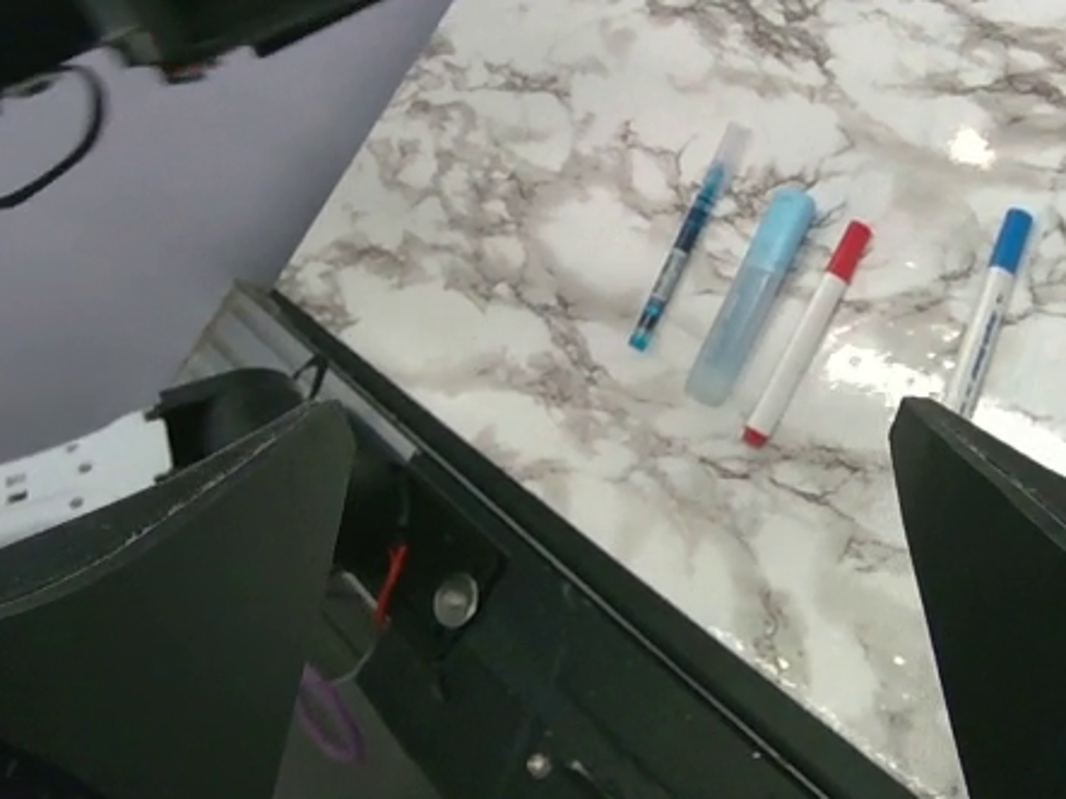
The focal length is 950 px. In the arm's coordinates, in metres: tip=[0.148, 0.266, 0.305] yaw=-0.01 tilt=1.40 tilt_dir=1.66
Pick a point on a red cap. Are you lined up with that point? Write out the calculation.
Red cap: pixel (850, 249)
Spot straight below the gripper: (1028, 653)
Error right in the image ~ -0.046 m
Error up in the image ~ 0.194 m
Image right, in the arm's axes = (cos(yaw), sin(yaw)) = (cos(-0.01), sin(-0.01)) = (1.000, -0.010)
Image up, in the arm's axes = (-sin(yaw), cos(yaw)) = (0.010, 1.000)
Move = error right * image right + error up * image up = -0.046 * (1.000, -0.010) + 0.194 * (0.010, 1.000) = (-0.044, 0.194) m
Target = tip + move = (0.148, 0.266) + (-0.044, 0.194) = (0.104, 0.460) m
Distance to move = sqrt((-0.044)**2 + 0.194**2) = 0.199 m
Lined up (within 0.02 m)? 0.199 >= 0.02, so no
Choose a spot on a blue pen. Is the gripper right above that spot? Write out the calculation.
Blue pen: pixel (732, 145)
Spot straight below the gripper: (1028, 653)
Error right in the image ~ -0.108 m
Error up in the image ~ 0.287 m
Image right, in the arm's axes = (cos(yaw), sin(yaw)) = (cos(-0.01), sin(-0.01)) = (1.000, -0.010)
Image up, in the arm's axes = (-sin(yaw), cos(yaw)) = (0.010, 1.000)
Move = error right * image right + error up * image up = -0.108 * (1.000, -0.010) + 0.287 * (0.010, 1.000) = (-0.105, 0.288) m
Target = tip + move = (0.148, 0.266) + (-0.105, 0.288) = (0.043, 0.554) m
Distance to move = sqrt((-0.105)**2 + 0.288**2) = 0.307 m
Lined up (within 0.02 m)? 0.307 >= 0.02, so no
